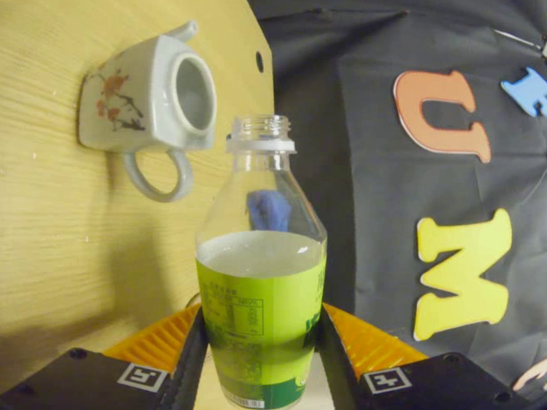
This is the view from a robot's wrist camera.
Q1. What's the as-the-crow-flies distance from the point at column 370, row 18 to the point at column 484, row 259 (cm)?
A1. 98.1cm

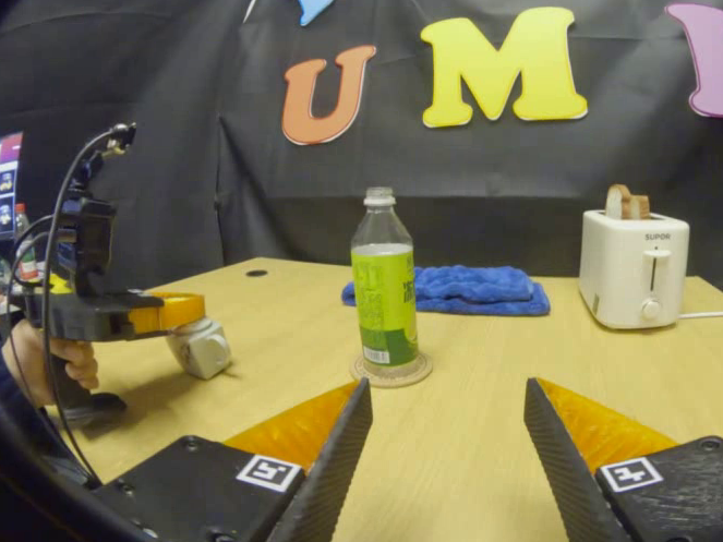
Q2. What's the as-the-crow-flies distance from the point at column 164, row 152 to the point at column 539, row 248 (cm)?
A2. 121.3cm

